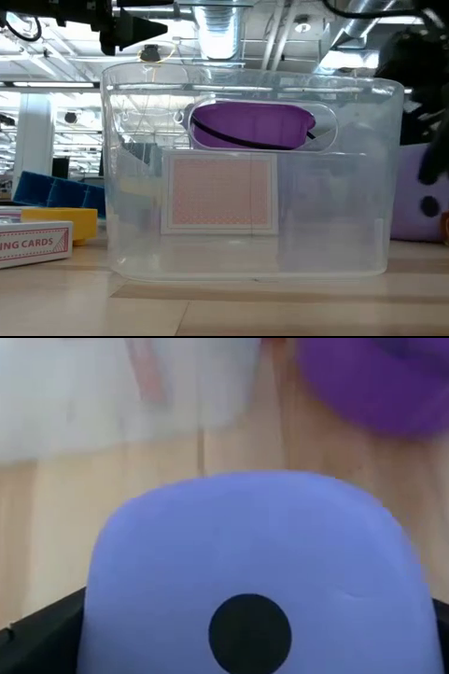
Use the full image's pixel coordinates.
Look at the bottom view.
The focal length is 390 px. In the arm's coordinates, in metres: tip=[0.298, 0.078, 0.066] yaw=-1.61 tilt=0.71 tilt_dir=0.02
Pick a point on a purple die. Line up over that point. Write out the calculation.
Purple die: at (260, 615)
Spot straight below the gripper: (250, 597)
Offset right in the picture ≈ 0.001 m
Offset up in the picture ≈ -0.009 m
Picture right, in the arm's axes = (cos(yaw), sin(yaw)) = (cos(-1.61), sin(-1.61)) = (-0.039, -0.999)
Picture up, in the arm's axes = (-sin(yaw), cos(yaw)) = (0.999, -0.039)
Move = offset right · picture right + offset up · picture up = 0.001 · (-0.039, -0.999) + (-0.009) · (0.999, -0.039) = (-0.009, -0.001) m
Goal = tip + move = (0.298, 0.078) + (-0.009, -0.001) = (0.289, 0.077) m
Length of the move = √((-0.009)² + (-0.001)²) = 0.009 m
Lined up before the move (within 0.02 m)? 0.009 < 0.02, so yes
